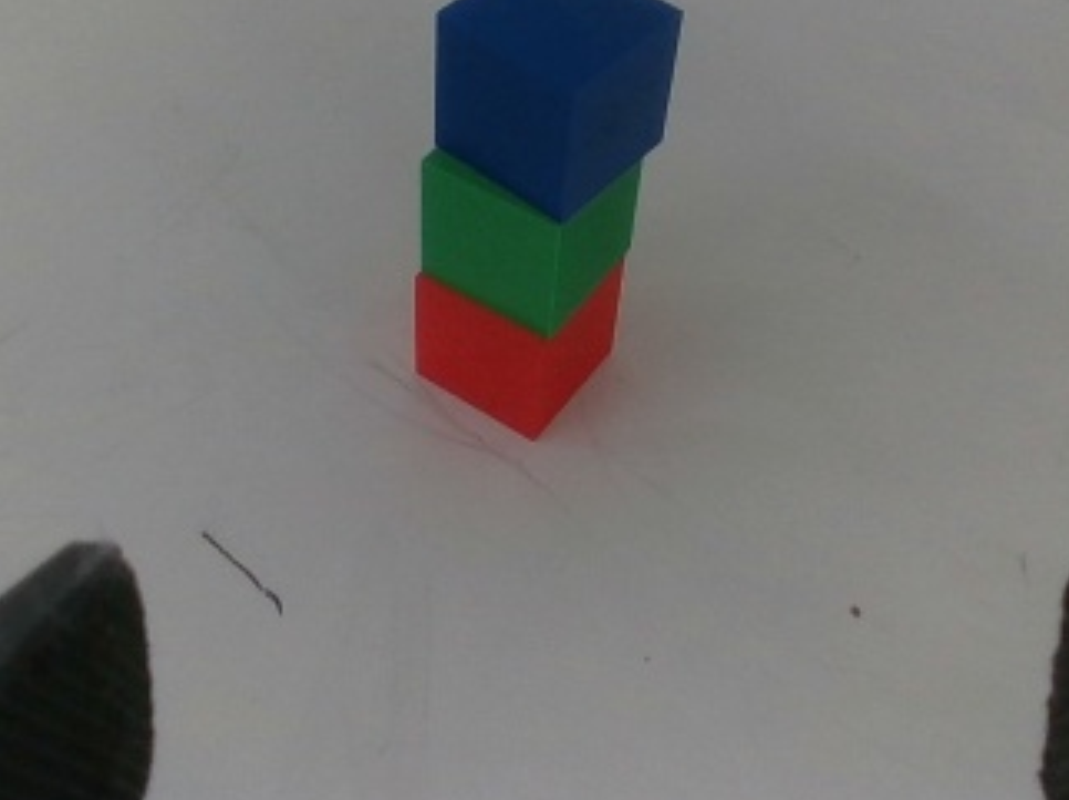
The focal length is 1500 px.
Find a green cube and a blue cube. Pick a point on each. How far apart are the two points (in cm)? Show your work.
Green cube: at (522, 260), depth ≈ 45.4 cm
Blue cube: at (552, 34), depth ≈ 41.6 cm
Offset in the image plane ≈ 6.4 cm
Depth offset = 45.4 - 41.6 = 3.8 cm
Distance = √(offset in the image plane² + depth offset²) = √(6.4² + 3.8²) = 7.4 cm
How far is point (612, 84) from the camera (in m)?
0.41
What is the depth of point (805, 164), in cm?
62.9
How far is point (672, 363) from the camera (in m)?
0.55
